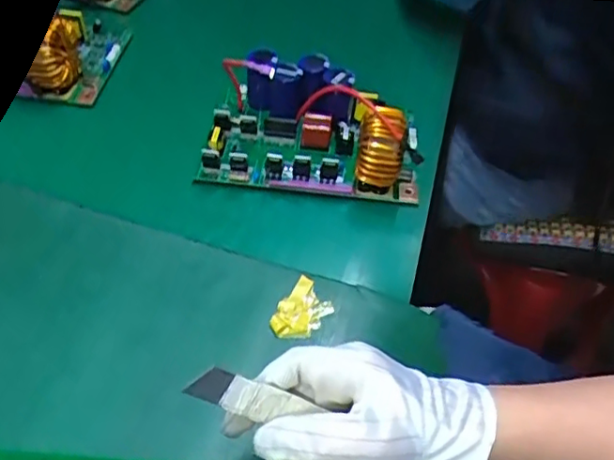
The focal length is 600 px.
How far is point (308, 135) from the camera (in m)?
0.498
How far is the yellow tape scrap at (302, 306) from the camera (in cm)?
43.8
